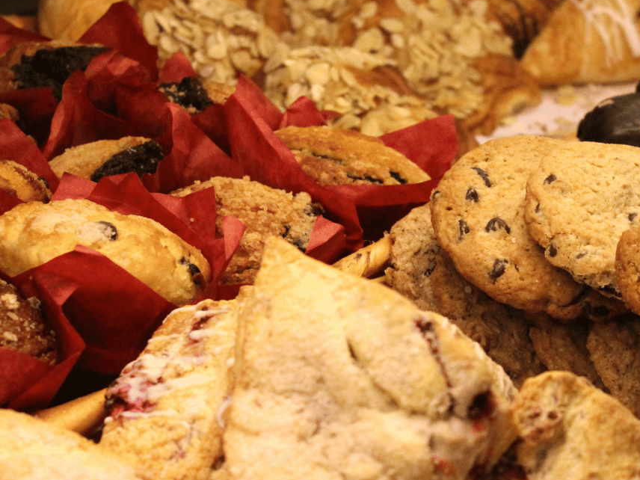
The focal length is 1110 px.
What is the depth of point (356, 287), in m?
0.381
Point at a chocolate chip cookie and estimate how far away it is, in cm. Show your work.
Position in the image: (502, 227)
Opposite edges: (470, 151), (536, 311)
Size in pixels = sqrt((536 - 470)^2 + (311 - 151)^2) = 173 px
Actual size ≈ 7.5 cm
Distance from the camera = focal length * actual size / size in pixels = 1110 * 7.5 / 173 = 48.1 cm
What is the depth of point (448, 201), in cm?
49.4
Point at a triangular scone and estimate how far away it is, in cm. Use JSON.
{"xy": [349, 429], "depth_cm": 37.0}
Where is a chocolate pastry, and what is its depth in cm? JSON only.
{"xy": [639, 121], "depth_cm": 64.4}
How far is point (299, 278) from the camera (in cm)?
38.5
